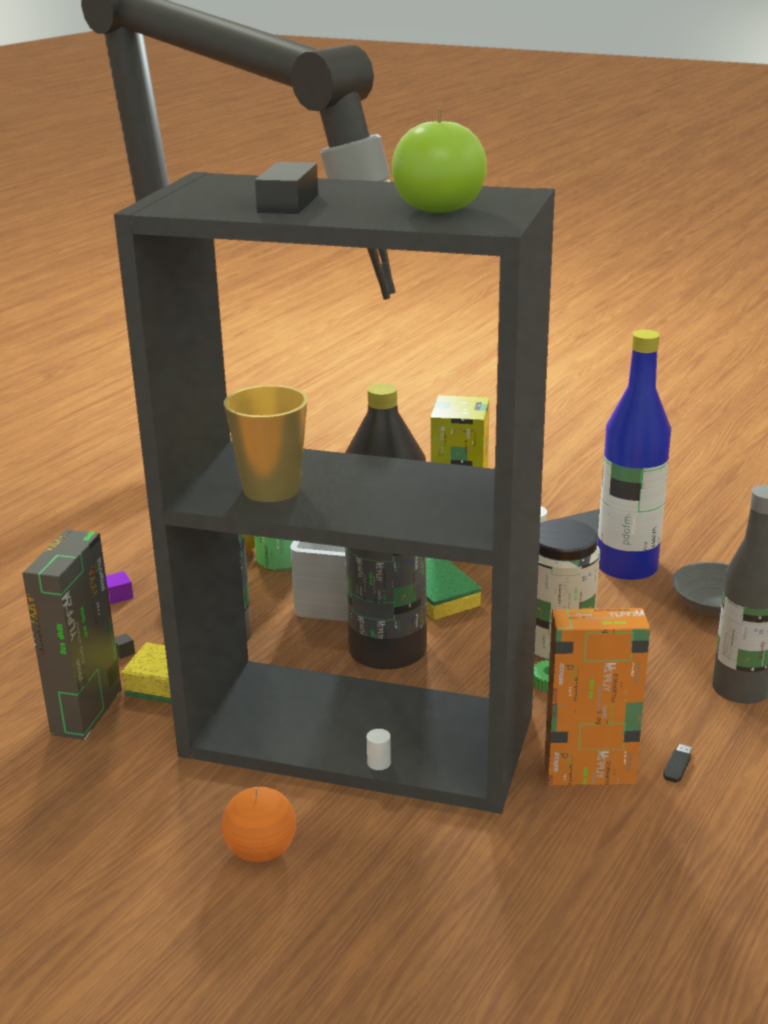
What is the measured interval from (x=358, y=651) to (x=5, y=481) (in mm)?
702

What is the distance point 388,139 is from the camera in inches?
156.21

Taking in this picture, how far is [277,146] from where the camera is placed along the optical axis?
3903 mm

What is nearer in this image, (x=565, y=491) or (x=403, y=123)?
(x=565, y=491)

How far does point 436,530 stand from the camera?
3.504 feet

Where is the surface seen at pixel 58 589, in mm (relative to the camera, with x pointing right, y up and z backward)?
(-308, -73, -1186)

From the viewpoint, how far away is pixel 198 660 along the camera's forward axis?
1.227 meters

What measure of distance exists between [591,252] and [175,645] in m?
1.882

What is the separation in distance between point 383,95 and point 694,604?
3701mm

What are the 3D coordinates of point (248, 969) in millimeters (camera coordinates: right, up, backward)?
(-108, -365, -1001)

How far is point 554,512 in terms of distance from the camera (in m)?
1.690

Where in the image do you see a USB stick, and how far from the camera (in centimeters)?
[677,764], 120.5 centimeters

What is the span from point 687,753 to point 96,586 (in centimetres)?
60.6

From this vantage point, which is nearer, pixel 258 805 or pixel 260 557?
pixel 258 805

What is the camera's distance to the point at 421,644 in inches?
54.29

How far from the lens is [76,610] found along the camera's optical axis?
1.221 metres

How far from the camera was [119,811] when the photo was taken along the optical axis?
1.172m

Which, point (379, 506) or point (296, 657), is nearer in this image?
point (379, 506)
